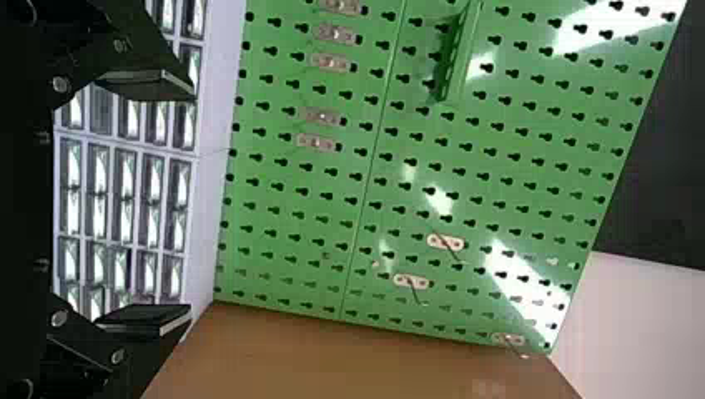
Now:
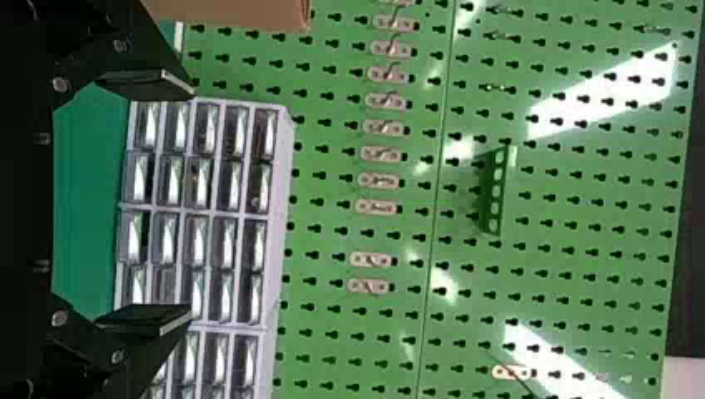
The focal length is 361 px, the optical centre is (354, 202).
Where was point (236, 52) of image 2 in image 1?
out of view
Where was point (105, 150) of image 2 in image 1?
out of view
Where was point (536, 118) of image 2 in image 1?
out of view
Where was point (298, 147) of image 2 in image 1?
out of view
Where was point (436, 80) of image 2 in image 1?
out of view
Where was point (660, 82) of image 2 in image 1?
out of view
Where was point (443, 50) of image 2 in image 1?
out of view
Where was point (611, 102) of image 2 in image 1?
out of view
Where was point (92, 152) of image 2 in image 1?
out of view
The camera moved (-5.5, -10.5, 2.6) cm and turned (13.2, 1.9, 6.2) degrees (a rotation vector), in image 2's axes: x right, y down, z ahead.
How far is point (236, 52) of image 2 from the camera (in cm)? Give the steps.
Match in image 1: out of view, so can't triangulate
Estimated depth ~ 74.2 cm
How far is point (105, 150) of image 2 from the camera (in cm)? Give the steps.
Match in image 1: out of view, so can't triangulate
Estimated depth ~ 52.6 cm
